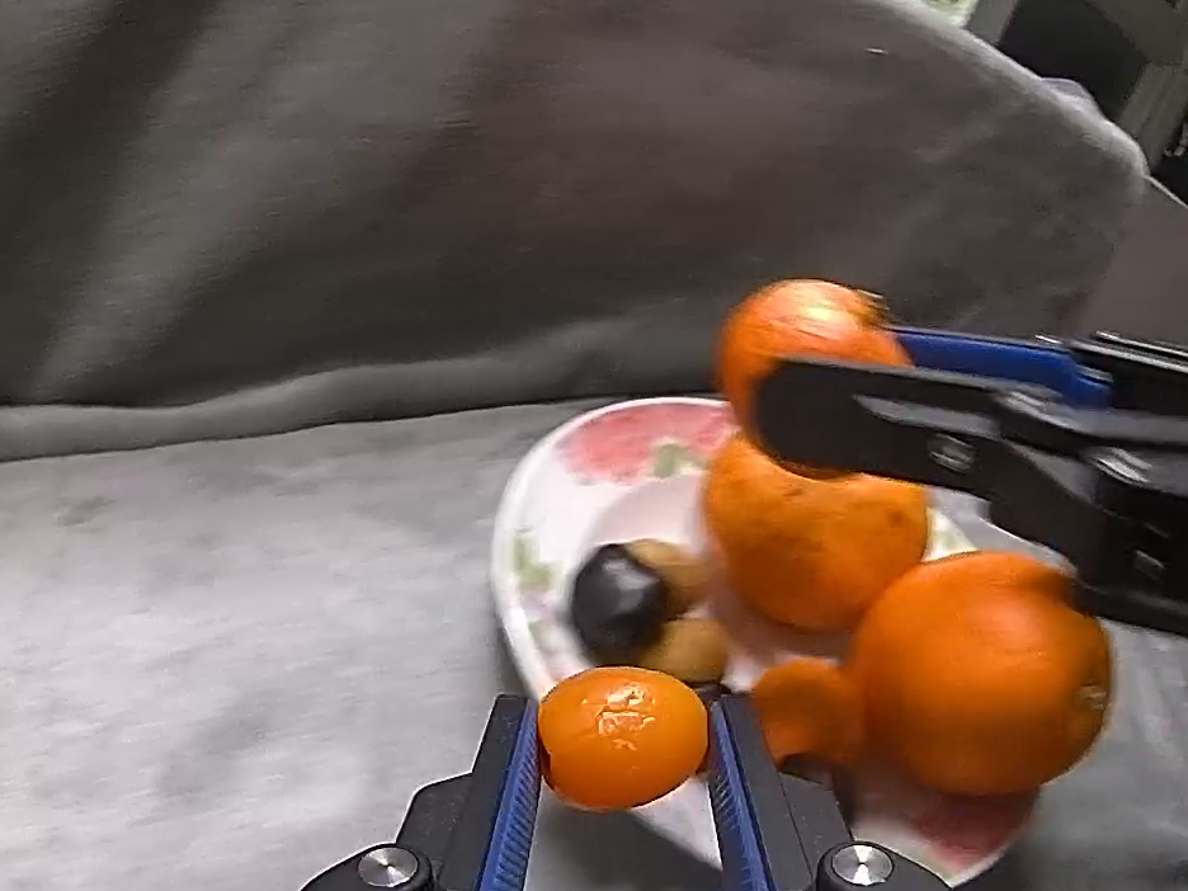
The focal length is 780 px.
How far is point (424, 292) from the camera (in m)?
0.246
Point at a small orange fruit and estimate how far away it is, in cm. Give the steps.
Location: (622, 730)
Opposite edges: (622, 666), (622, 807)
Span in pixels = 807 - 666 = 141 px
True span ≈ 2.2 cm
Distance from the camera = focal length * true span / span in pixels = 780 * 2.2 / 141 = 12.2 cm
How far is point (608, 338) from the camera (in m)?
0.306
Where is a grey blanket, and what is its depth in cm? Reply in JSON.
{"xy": [156, 105], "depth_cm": 16.3}
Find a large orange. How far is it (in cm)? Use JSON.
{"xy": [974, 661], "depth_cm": 16.6}
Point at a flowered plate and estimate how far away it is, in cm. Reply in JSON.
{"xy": [622, 472], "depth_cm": 24.9}
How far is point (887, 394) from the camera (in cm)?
12.2
